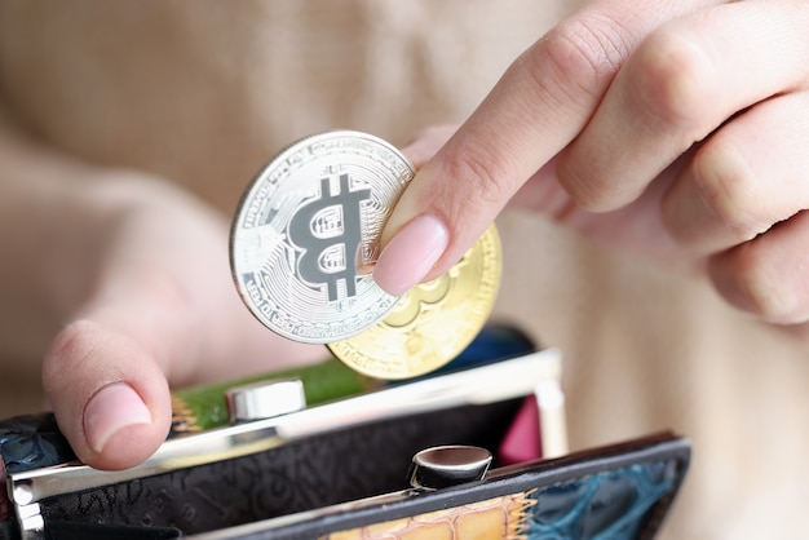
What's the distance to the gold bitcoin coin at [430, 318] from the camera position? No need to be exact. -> ~11 inches.
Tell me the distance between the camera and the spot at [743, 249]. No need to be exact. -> ~11 inches.
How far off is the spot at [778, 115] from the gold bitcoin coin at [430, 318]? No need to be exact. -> ~3 inches.
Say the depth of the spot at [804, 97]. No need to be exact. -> ~11 inches.
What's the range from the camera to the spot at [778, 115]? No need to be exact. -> ~10 inches.
